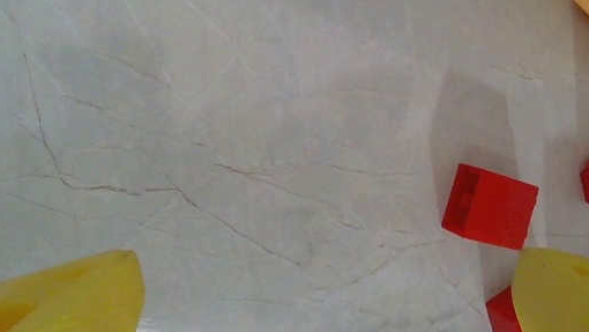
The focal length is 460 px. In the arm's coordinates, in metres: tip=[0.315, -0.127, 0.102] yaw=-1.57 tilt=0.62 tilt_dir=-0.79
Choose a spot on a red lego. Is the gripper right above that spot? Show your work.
Red lego: at (490, 205)
Spot straight below the gripper: (224, 191)
Gap right in the picture ≈ 0.114 m
Gap up in the picture ≈ -0.016 m
Picture right, in the arm's axes = (cos(yaw), sin(yaw)) = (cos(-1.57), sin(-1.57)) = (0.001, -1.000)
Picture up, in the arm's axes = (-sin(yaw), cos(yaw)) = (1.000, 0.001)
Move = gap right × picture right + gap up × picture up = 0.114 × (0.001, -1.000) + (-0.016) × (1.000, 0.001) = (-0.016, -0.114) m
Target = tip + move = (0.315, -0.127) + (-0.016, -0.114) = (0.299, -0.241) m
Distance to move = √((-0.016)² + (-0.114)²) = 0.115 m
Lined up (within 0.02 m)? 0.115 ≥ 0.02, so no
